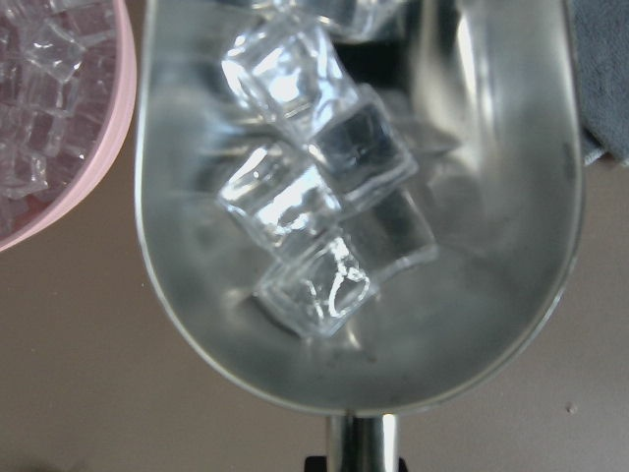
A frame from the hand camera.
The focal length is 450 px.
What's the range from the camera to the spot at pixel (606, 275)? Roughly is fine. approx. 0.31 meters
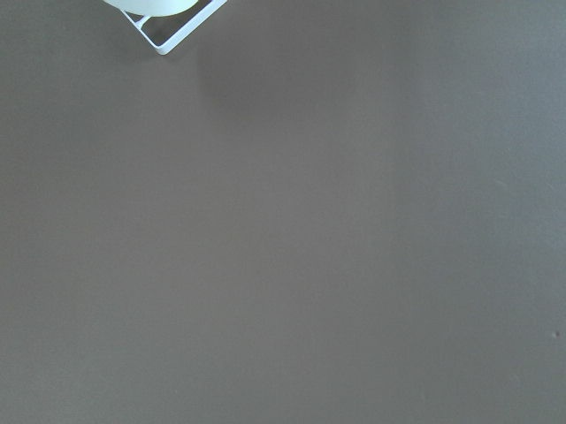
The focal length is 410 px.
What's the range from the camera to the spot at pixel (339, 404)? Roughly is fine. approx. 0.33 meters
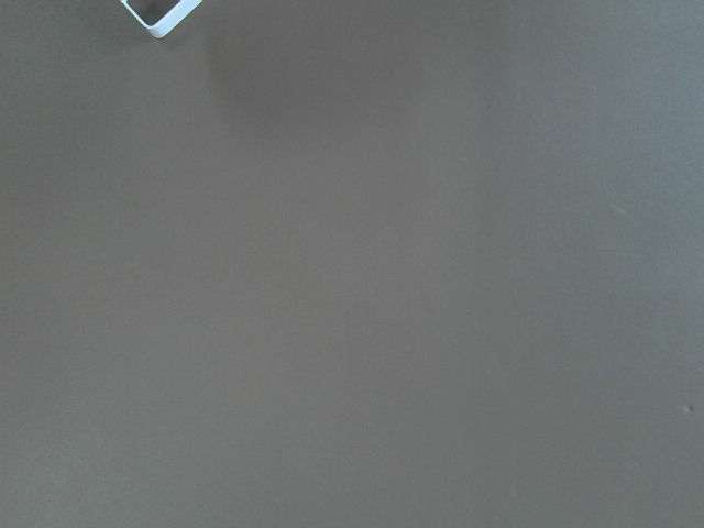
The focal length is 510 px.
What's the range from the camera to the spot at pixel (427, 147)? Roughly is fine. approx. 0.30 meters
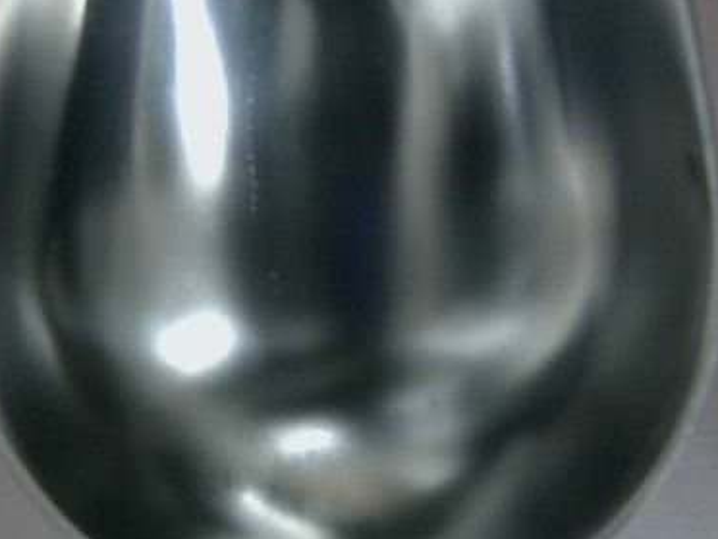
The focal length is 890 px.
What's the range from the camera to the spot at pixel (487, 538)? Roughly is fine. approx. 0.12 meters
